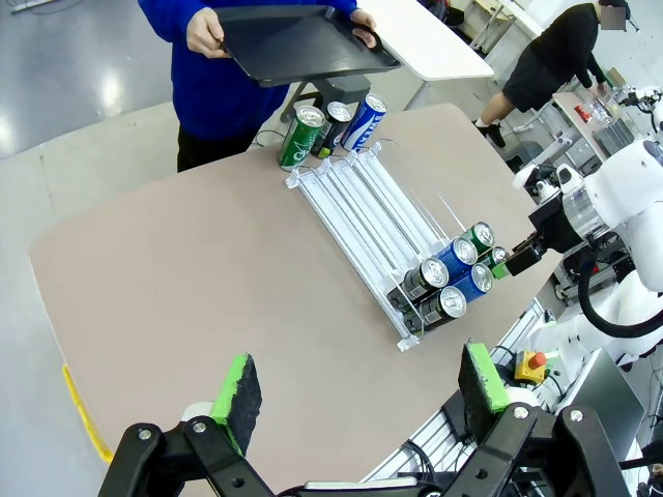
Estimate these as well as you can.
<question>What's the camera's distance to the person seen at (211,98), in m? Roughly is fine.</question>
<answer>0.77</answer>
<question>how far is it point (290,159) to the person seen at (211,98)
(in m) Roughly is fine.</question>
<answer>0.27</answer>
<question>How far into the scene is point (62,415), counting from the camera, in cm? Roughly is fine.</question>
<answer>101</answer>
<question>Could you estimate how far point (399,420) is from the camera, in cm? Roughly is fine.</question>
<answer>58</answer>
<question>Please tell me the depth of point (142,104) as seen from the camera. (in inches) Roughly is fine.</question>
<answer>67</answer>
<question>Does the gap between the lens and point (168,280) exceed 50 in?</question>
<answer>No</answer>
